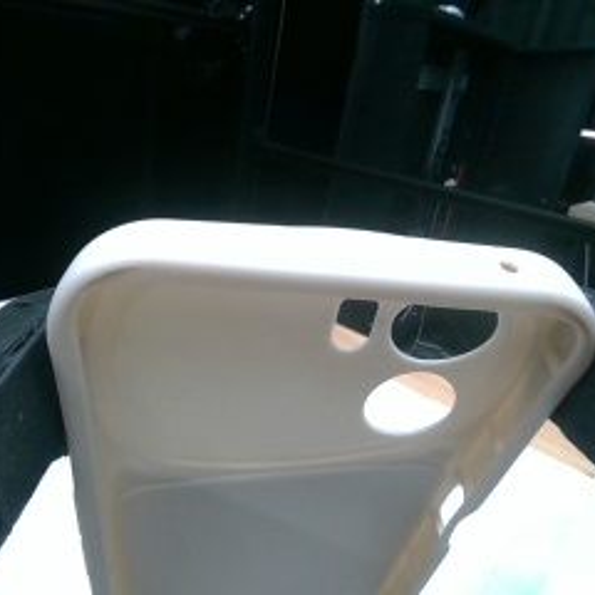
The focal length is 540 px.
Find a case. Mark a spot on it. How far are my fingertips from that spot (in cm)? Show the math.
Where the fingertips would meet: at (311, 328), depth: about 11.2 cm
Case: at (256, 492), depth: about 9.7 cm
Ahead = object depth - fingertip depth = 9.7 - 11.2 = -1.5 cm
Right of the fingertips: about -1.1 cm
Down from the fingertips: about 2.9 cm
Total distance = sqrt(ahead^2 + right^2 + down^2) = sqrt((-1.5)^2 + (-1.1)^2 + 2.9^2) = 3.4 cm
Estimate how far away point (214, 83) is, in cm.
157.6
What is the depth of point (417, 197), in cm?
126.4
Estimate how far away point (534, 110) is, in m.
1.790
